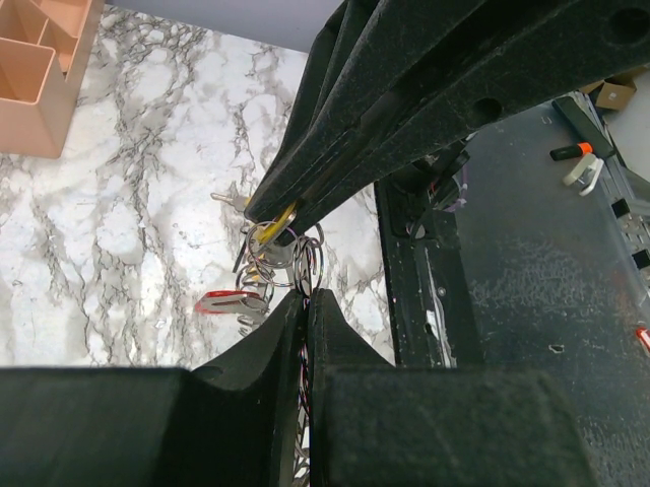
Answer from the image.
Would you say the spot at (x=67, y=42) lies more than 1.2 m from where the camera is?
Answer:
no
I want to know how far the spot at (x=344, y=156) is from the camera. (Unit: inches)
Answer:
Estimated at 4.6 in.
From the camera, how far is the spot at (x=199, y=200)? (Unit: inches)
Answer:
The camera is 19.9 in from the spot at (x=199, y=200).
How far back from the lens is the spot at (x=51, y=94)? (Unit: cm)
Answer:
42.9 cm, roughly.
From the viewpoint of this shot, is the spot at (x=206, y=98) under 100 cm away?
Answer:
yes
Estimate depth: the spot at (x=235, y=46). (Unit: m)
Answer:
Roughly 0.648 m.
